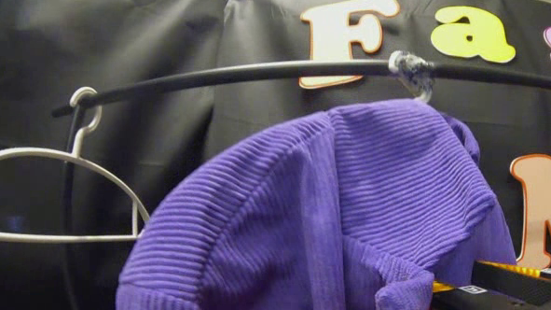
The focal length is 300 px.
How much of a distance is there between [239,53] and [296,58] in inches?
6.63

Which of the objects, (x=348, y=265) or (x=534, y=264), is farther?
(x=534, y=264)

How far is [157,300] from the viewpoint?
9.2 centimetres

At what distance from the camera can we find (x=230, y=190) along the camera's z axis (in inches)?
5.05

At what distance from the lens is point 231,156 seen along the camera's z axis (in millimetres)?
137

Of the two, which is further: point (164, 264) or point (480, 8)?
point (480, 8)

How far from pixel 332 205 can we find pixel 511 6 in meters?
0.942

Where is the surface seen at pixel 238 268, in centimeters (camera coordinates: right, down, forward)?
(-1.8, 5.2, 11.8)

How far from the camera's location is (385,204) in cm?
13.2

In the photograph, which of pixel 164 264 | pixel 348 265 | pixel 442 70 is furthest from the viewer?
pixel 442 70

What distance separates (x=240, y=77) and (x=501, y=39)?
0.691 metres

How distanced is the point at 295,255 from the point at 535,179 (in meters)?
0.536

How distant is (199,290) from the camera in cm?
10.2

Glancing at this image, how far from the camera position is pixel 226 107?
69.6 cm

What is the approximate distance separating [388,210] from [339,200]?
24 millimetres

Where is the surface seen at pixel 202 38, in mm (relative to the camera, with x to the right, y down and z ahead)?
(-213, -343, 725)

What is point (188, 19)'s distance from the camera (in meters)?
0.682

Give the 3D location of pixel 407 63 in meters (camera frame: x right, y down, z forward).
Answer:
(0.107, -0.093, 0.227)

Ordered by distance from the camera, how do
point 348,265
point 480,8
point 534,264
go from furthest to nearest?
point 480,8 > point 534,264 > point 348,265

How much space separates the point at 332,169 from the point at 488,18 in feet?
2.641

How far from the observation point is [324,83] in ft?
2.164

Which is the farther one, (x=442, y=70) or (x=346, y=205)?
(x=442, y=70)

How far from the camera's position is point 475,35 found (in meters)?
0.572
